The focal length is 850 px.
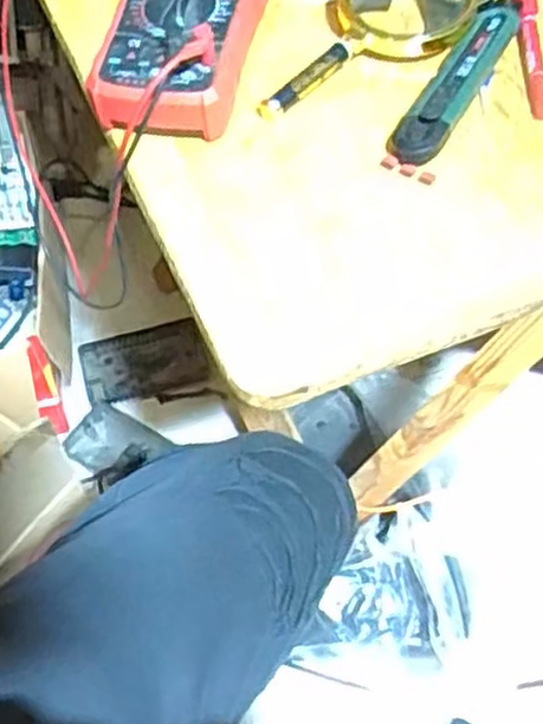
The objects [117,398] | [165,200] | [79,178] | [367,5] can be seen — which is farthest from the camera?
[79,178]

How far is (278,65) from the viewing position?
601mm

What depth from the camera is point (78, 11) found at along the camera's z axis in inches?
25.04

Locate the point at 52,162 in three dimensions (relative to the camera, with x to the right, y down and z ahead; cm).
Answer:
(-29.5, -26.8, 114.2)

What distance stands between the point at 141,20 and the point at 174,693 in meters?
0.405

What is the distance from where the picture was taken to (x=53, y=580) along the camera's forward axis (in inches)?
19.22

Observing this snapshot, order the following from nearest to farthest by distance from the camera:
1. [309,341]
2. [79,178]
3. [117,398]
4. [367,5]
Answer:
[309,341] → [367,5] → [117,398] → [79,178]

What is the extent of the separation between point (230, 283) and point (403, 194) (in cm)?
11.8

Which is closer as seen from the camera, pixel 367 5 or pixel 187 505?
pixel 187 505

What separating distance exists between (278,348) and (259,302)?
0.111ft

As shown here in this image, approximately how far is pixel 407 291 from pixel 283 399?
92 mm

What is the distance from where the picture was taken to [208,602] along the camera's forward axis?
492 mm

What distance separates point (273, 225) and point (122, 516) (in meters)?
0.205

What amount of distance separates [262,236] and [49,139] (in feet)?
2.640

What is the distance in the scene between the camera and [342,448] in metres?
1.013

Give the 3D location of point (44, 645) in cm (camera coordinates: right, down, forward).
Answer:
(-12.4, 15.5, 45.1)

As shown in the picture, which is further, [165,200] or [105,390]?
[105,390]

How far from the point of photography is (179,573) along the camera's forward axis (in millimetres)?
493

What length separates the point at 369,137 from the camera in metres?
0.531

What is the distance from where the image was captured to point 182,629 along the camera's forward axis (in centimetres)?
48.0

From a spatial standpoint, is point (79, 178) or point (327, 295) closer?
point (327, 295)

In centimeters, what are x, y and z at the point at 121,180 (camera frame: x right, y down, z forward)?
(-9.5, -11.4, 53.6)

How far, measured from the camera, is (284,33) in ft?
1.984
